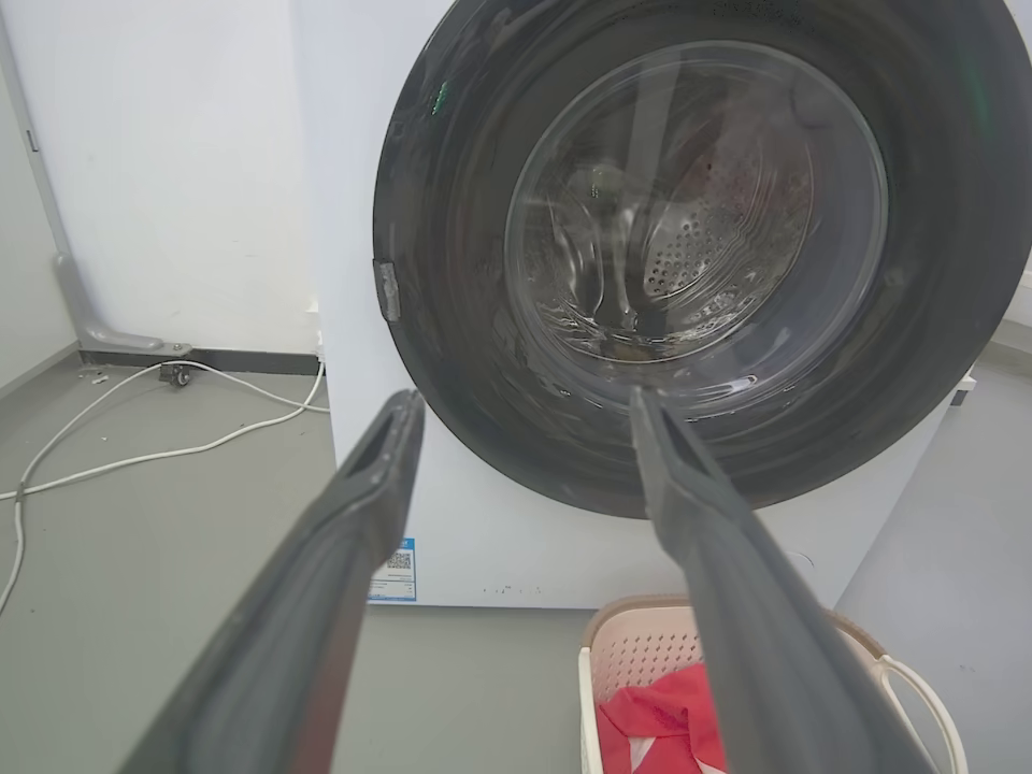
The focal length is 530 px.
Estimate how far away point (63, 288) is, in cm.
101.7
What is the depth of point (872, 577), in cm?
77.9
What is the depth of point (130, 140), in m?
0.92
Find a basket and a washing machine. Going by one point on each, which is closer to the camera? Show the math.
Basket: at (640, 646), depth ≈ 55.5 cm
Washing machine: at (687, 197), depth ≈ 46.0 cm
Compare the depths: 46.0 < 55.5
Closer to the camera: washing machine
